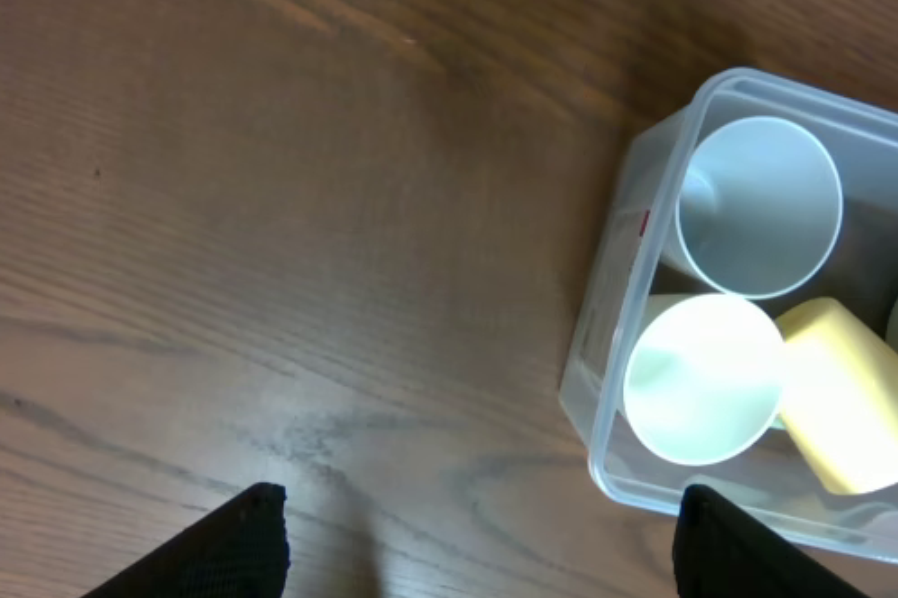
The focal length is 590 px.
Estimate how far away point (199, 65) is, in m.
0.29
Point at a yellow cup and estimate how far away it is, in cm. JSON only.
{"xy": [868, 416], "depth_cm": 27.9}
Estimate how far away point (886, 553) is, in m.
0.27
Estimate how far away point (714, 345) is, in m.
0.26
